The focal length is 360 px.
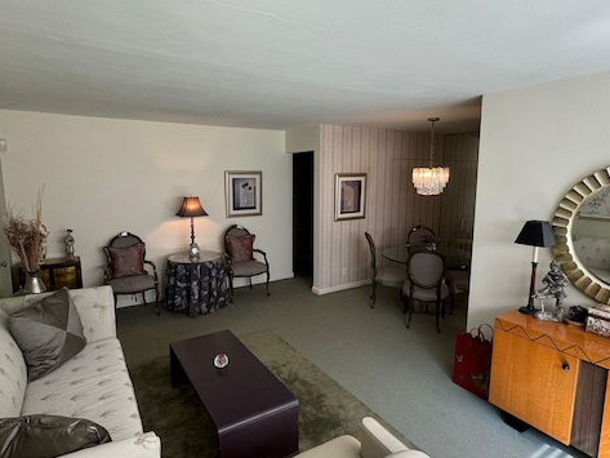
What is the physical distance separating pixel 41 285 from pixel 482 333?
3785 mm

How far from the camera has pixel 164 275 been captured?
189 inches

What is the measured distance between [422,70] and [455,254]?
3.49m

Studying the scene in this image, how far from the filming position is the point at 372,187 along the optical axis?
551 centimetres

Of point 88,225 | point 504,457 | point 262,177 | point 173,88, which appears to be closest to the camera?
point 504,457

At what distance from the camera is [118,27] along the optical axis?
1.60 metres

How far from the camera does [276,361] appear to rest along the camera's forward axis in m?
3.35

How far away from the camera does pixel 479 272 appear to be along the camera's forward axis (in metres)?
3.11

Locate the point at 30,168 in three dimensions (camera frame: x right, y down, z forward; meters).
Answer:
(-3.05, -0.67, 3.98)

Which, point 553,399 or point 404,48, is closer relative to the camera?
point 404,48

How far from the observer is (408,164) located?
19.2ft

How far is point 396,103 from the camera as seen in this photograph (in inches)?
132

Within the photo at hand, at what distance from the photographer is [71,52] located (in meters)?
1.92

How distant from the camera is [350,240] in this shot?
5458 mm

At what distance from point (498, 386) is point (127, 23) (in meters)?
3.10

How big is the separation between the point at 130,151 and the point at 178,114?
100 centimetres

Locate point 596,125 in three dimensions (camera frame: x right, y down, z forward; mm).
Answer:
(1889, -670, 2353)

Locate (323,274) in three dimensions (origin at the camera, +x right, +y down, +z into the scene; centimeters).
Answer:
(26, 65, 525)

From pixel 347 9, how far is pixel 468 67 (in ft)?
3.73

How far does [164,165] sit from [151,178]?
24 cm

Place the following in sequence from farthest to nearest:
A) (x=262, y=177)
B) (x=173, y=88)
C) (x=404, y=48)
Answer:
(x=262, y=177), (x=173, y=88), (x=404, y=48)

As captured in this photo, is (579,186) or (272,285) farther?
(272,285)

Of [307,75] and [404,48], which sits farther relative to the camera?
[307,75]
